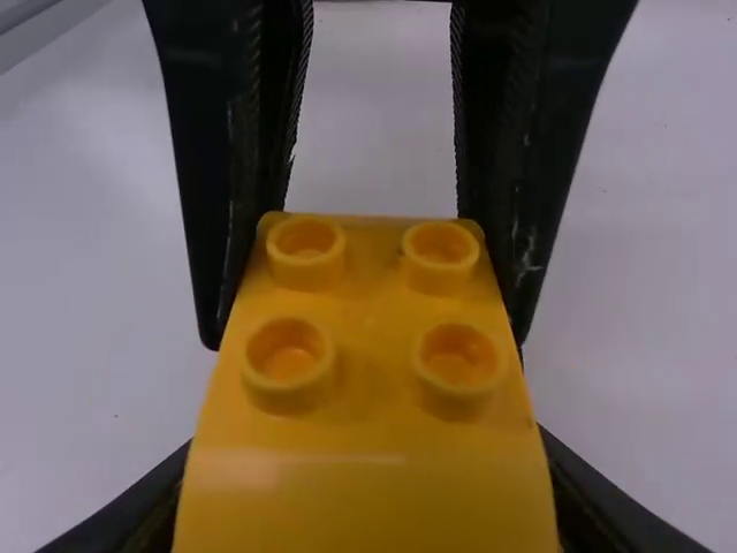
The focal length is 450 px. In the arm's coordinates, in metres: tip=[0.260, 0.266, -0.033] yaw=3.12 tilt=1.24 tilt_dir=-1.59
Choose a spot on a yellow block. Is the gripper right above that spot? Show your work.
Yellow block: at (366, 426)
Spot straight below the gripper: (373, 447)
Offset right in the image ≈ 0.000 m
Offset up in the image ≈ -0.019 m (measured in the arm's xy plane; from this camera angle, the point appears above the landing spot)
Image right, in the arm's axes = (cos(yaw), sin(yaw)) = (cos(3.12), sin(3.12)) = (-1.000, 0.022)
Image up, in the arm's axes = (-sin(yaw), cos(yaw)) = (-0.022, -1.000)
Move = offset right × image right + offset up × image up = 0.000 × (-1.000, 0.022) + (-0.019) × (-0.022, -1.000) = (0.000, 0.019) m
Goal = tip + move = (0.260, 0.266) + (0.000, 0.019) = (0.260, 0.285) m
Length of the move = √(0.000² + 0.019²) = 0.019 m
Lined up (within 0.02 m)? 0.019 < 0.02, so yes
